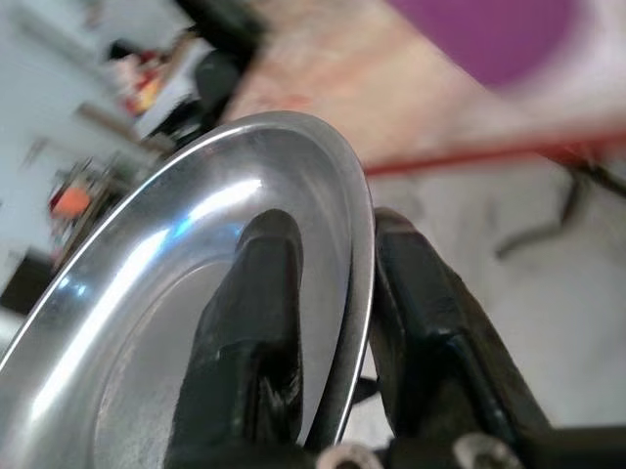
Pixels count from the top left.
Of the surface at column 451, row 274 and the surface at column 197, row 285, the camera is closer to the surface at column 451, row 274.
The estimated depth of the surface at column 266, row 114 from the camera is 6.2 inches.
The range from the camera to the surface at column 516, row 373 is 3.0 inches.
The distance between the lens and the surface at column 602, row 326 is 31.4 inches.
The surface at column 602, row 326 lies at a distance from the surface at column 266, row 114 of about 36.1 inches.
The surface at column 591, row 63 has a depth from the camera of 8.3 inches.
